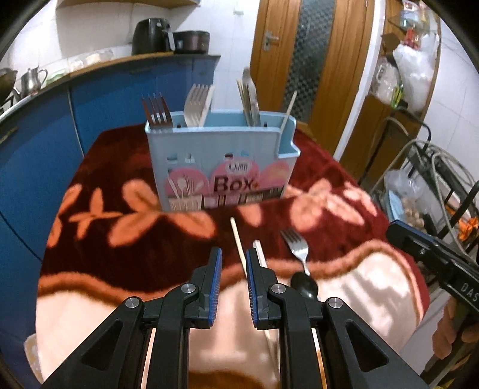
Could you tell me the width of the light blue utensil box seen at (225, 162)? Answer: Approx. 12.5 centimetres
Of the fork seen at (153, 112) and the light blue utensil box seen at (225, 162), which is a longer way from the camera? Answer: The light blue utensil box
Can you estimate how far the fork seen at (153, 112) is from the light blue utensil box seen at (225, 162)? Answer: Approx. 9.3 centimetres
